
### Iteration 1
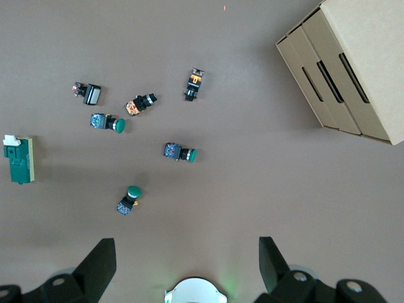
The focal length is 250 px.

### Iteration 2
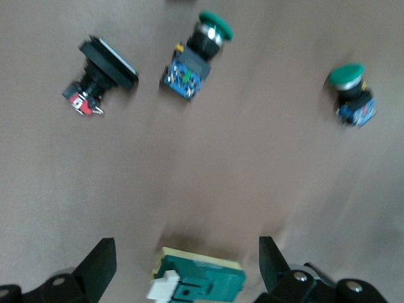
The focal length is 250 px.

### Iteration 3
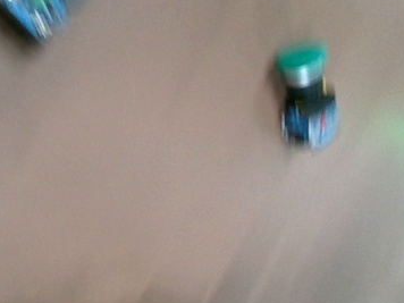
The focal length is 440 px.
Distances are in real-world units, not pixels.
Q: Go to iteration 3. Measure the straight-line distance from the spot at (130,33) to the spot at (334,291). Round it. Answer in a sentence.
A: The distance of the spot at (130,33) from the spot at (334,291) is about 0.36 meters.
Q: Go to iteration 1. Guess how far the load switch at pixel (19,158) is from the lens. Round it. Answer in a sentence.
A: The distance between the lens and the load switch at pixel (19,158) is 0.62 meters.
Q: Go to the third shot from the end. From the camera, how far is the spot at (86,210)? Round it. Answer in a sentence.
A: The distance between the lens and the spot at (86,210) is 0.69 meters.
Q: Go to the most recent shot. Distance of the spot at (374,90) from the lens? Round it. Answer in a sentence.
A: Measured from the camera, the spot at (374,90) is 0.45 meters away.
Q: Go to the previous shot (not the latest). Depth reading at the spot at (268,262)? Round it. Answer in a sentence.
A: The distance between the lens and the spot at (268,262) is 0.13 meters.
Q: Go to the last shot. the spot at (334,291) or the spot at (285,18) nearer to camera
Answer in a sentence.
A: Out of the spot at (334,291) and the spot at (285,18), closest to the camera is the spot at (285,18).
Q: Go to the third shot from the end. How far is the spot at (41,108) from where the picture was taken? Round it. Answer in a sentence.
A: Relative to the camera, the spot at (41,108) sits at a depth of 0.64 meters.
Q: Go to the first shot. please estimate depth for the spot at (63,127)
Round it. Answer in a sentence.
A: The spot at (63,127) lies at roughly 0.65 meters from the camera.
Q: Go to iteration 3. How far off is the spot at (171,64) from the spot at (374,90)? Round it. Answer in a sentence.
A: The distance of the spot at (374,90) from the spot at (171,64) is about 0.24 meters.
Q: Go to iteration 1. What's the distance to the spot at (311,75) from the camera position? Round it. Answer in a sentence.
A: Looking through the camera, the spot at (311,75) is about 0.51 meters away.
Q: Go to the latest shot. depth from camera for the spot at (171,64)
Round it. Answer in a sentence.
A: By my estimate, the spot at (171,64) is 0.30 meters from the camera.
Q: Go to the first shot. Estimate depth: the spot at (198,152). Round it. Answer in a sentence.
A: The spot at (198,152) lies at roughly 0.65 meters from the camera.
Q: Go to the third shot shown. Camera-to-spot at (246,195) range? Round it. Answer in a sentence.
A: By my estimate, the spot at (246,195) is 0.37 meters from the camera.
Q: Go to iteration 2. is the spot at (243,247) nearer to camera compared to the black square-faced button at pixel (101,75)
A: no
